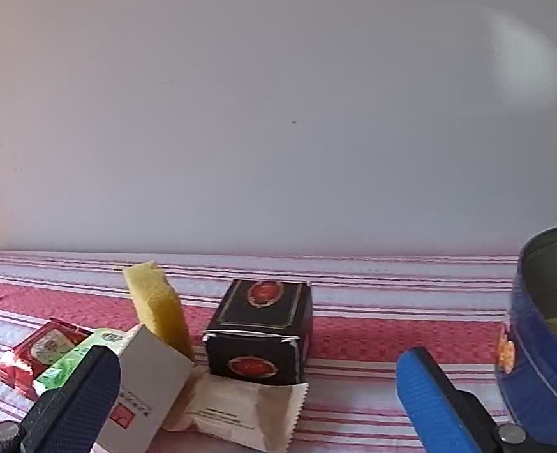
From the look of it, point (160, 263) is 16.3 inches from the camera.
In this image, the depth of point (513, 436) is roughly 2.5 inches.
Looking through the camera, point (500, 366) is about 8.5 inches away.
The segment joining point (52, 67) and point (500, 366) has a length of 20.7 inches.
